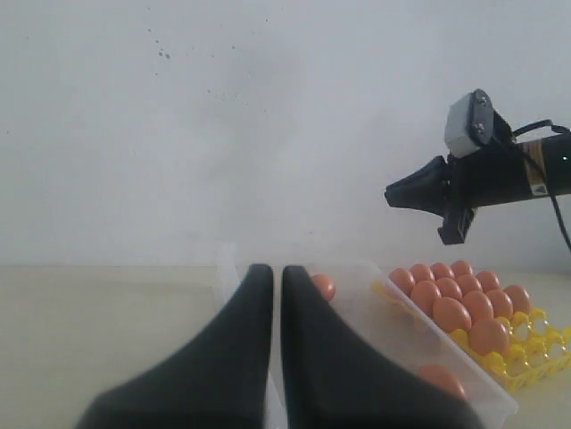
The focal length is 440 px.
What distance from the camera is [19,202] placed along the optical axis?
0.590 m

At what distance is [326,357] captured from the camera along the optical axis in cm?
6.9

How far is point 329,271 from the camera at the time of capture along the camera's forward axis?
2.372 feet

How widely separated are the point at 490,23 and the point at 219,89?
43.5cm

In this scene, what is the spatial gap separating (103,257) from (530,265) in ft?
2.623

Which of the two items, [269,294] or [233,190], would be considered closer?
[269,294]

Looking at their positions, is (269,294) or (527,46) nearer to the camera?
(269,294)

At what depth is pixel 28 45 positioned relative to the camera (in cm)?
53.7

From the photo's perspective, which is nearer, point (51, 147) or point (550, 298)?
point (51, 147)

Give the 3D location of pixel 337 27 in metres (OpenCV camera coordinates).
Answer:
(0.076, -0.236, 0.624)

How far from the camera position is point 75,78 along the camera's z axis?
560mm

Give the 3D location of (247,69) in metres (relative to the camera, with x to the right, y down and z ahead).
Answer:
(-0.050, -0.174, 0.610)

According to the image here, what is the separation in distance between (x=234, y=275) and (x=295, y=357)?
2.052ft

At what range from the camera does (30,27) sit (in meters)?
0.531

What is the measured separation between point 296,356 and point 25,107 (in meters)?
0.601

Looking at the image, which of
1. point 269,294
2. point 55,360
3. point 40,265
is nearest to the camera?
point 269,294

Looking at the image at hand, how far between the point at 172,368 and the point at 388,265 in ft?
2.508

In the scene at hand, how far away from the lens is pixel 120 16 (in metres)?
0.551

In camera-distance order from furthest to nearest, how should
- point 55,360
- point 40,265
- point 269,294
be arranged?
point 40,265 > point 55,360 > point 269,294

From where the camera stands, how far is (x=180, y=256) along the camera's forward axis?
678mm

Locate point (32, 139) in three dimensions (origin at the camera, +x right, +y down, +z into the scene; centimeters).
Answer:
(-32.2, -7.0, 57.0)

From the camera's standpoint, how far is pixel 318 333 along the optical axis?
0.078m

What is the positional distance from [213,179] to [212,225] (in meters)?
0.075
